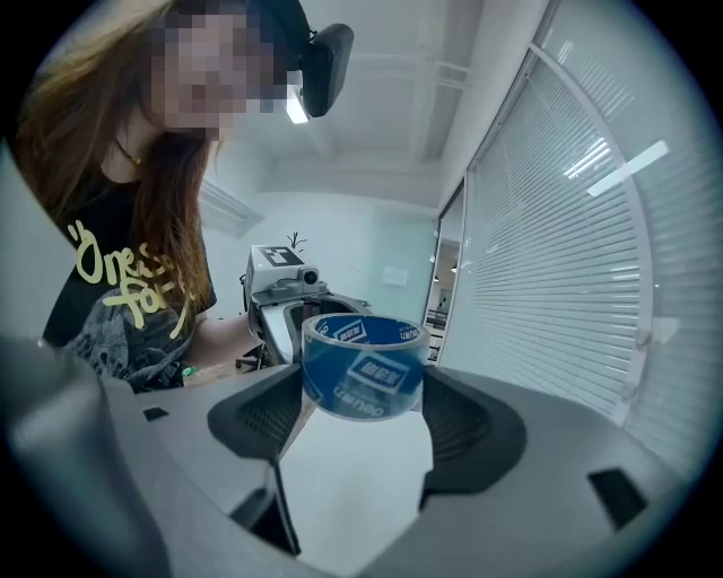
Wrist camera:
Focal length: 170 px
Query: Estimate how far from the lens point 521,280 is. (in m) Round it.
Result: 0.5 m
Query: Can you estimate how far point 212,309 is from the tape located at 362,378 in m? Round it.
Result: 3.9 m
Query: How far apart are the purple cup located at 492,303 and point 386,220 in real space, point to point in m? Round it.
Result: I can't tell, because I don't see any purple cup.
